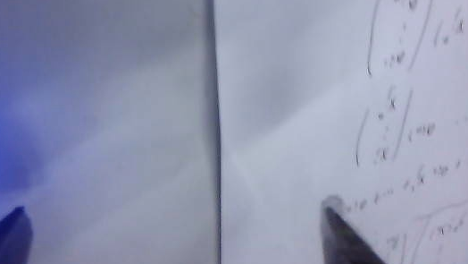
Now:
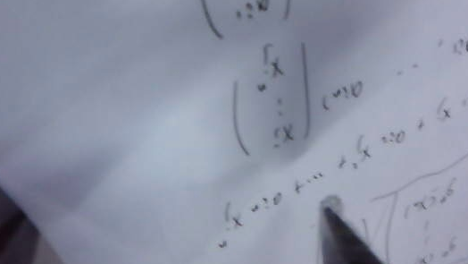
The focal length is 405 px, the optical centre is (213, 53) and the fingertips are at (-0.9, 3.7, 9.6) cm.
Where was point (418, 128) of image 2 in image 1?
[456, 166]
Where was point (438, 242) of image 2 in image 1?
out of view
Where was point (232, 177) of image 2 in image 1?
[343, 180]
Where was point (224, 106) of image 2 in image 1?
[356, 125]
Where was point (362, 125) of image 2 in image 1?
[425, 157]
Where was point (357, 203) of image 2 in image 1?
[405, 220]
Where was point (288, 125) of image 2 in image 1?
[386, 148]
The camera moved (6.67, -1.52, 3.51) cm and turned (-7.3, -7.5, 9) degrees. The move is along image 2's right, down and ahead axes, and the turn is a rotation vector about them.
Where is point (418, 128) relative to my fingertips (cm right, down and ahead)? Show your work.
Match in image 1: (456, 166)
Lens distortion: small
Corrected for the turn = (456, 166) rotated by (7.3, 7.5, -9) degrees = (540, 74)
Parallax in x = 540 - 418 = 122 px
Pixels from centre = 540 - 213 = 327 px
Depth = (focal length × move right - pixels from centre × move ahead) / parallax = (405 × 6.67 - 327 × 3.51) / 122 = (2701.35 - 1147.77) / 122 = 1553.58 / 122 = 12.7 cm
Right of the camera = (x - centre x) × depth / focal length = (418 - 213) × 12.7 / 405 = 6.4 cm
Down from the camera = (y - centre y) × depth / focal length = (128 - 53) × 12.7 / 405 = 2.4 cm
From the fingertips = (right, down, depth) - fingertips = (6.4, 2.4, 12.7) - (-0.9, 3.7, 9.6) = (7.3, -1.3, 3.1) cm
If I closed now, would that point be between the fingertips? no
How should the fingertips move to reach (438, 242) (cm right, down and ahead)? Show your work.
Match in image 1: out of view, so can't triangulate
Depth ≈ 16.4 cm
Right of the camera = (x - centre x) × depth / focal length = (438 - 213) × 16.4 / 405 = 9.1 cm
Down from the camera = (y - centre y) × depth / focal length = (242 - 53) × 16.4 / 405 = 7.7 cm
From the fingertips = (right, down, depth) - fingertips = (9.1, 7.7, 16.4) - (-0.9, 3.7, 9.6) = (10.0, 4.0, 6.8) cm
If I closed now, would that point be between the fingertips? no
